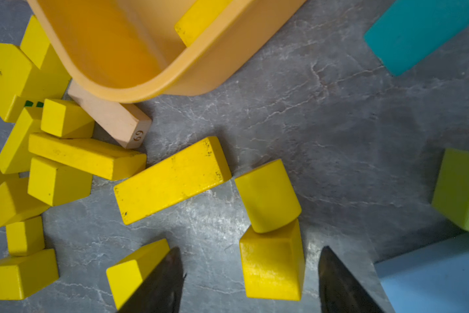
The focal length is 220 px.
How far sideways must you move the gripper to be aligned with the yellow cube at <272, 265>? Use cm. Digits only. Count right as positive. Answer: 1.2
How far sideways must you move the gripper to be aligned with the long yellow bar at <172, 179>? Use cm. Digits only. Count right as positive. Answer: -5.3
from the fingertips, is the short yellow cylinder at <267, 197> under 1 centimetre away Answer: No.
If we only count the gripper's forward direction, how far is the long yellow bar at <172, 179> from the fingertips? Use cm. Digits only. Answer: 6.0
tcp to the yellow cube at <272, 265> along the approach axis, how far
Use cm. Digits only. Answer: 1.3
